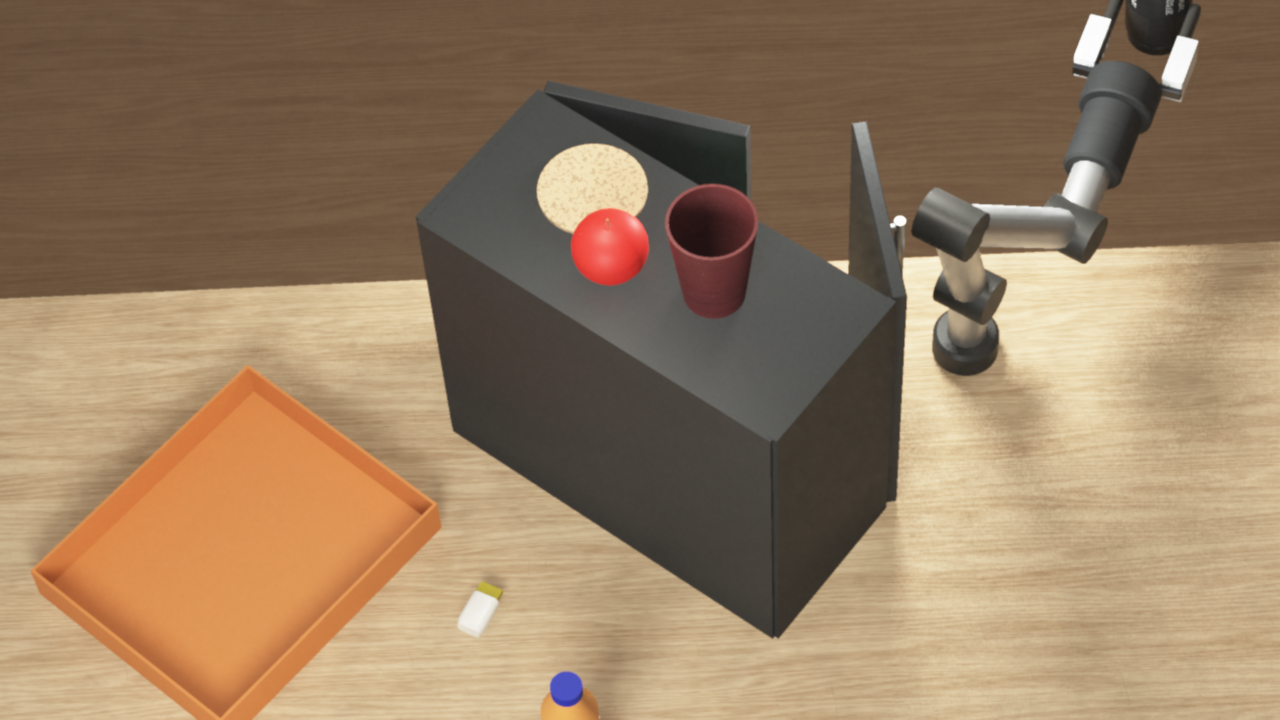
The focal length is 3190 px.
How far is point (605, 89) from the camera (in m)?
4.672
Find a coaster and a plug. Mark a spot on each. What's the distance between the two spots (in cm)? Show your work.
Coaster: at (590, 184), depth ≈ 295.7 cm
Plug: at (480, 609), depth ≈ 312.8 cm
Offset in the image plane ≈ 42.2 cm
Depth offset = 312.8 - 295.7 = 17.1 cm
Distance = sqrt(offset in the image plane^2 + depth offset^2) = sqrt(42.2^2 + 17.1^2) = 45.5 cm
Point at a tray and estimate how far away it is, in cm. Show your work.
Position in the image: (237, 550)
Opposite edges: (125, 661), (346, 437)
Apparent size = sqrt((346 - 125)^2 + (661 - 437)^2) = 315 px
Real size ≈ 31.9 cm
Depth = focal length * real size / apparent size = 3190 * 31.9 / 315 = 323.1 cm
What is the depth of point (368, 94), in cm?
468.5
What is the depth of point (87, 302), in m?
3.365
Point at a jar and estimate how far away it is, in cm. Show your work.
Position in the image: (1155, 24)
Opposite edges: (1126, 28), (1181, 28)
Apparent size = 1181 - 1126 = 55 px
Real size ≈ 5.7 cm
Depth = focal length * real size / apparent size = 3190 * 5.7 / 55 = 330.6 cm
